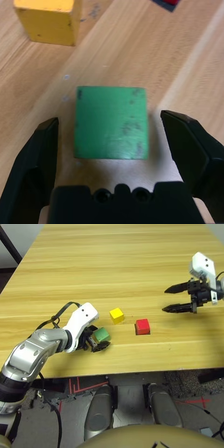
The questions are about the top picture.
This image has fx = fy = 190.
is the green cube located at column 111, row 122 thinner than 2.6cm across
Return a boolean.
false

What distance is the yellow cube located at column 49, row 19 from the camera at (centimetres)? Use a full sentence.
The estimated depth of the yellow cube located at column 49, row 19 from the camera is 12.4cm.

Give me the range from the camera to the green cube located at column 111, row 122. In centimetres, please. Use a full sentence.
The green cube located at column 111, row 122 is at a depth of 10.8cm.

